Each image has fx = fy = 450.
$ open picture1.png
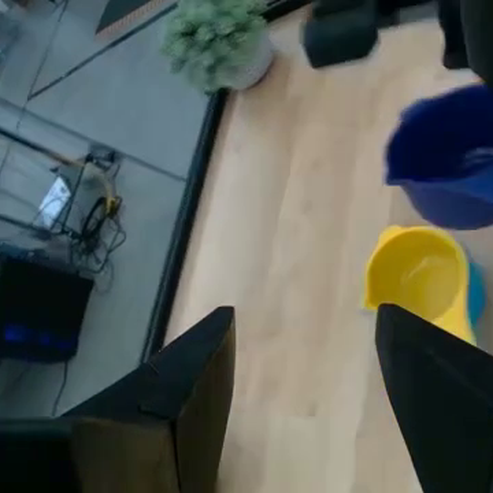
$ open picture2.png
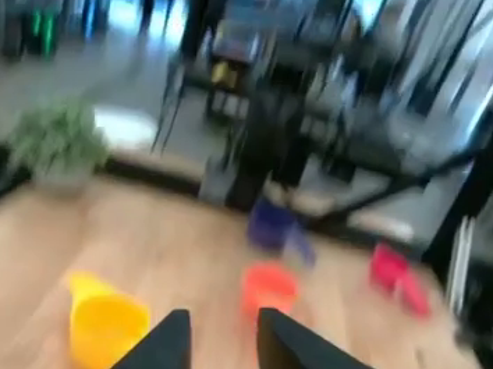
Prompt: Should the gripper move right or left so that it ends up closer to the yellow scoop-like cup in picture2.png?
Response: left

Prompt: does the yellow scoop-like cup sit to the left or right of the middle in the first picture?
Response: right

